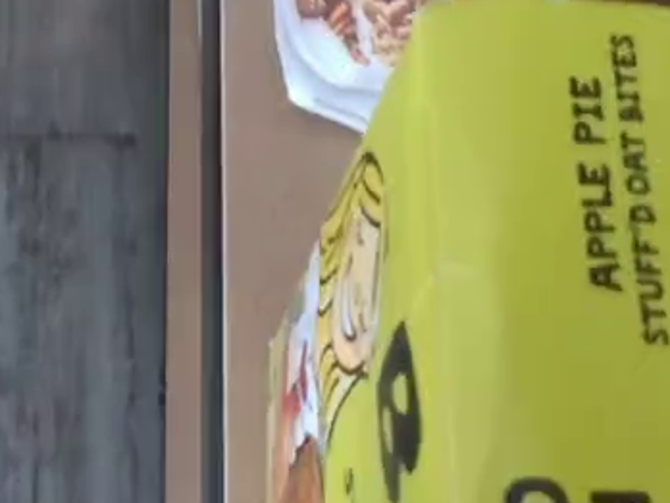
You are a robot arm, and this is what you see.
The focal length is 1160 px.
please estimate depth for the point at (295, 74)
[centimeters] It's roughly 30.3 cm from the lens.
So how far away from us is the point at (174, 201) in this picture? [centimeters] Approximately 101.8 cm.
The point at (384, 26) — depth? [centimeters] It's roughly 26.6 cm from the lens.
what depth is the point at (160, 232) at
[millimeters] Roughly 1084 mm.
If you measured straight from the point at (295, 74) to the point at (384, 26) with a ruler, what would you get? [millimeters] They're about 43 mm apart.
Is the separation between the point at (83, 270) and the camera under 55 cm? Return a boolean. False
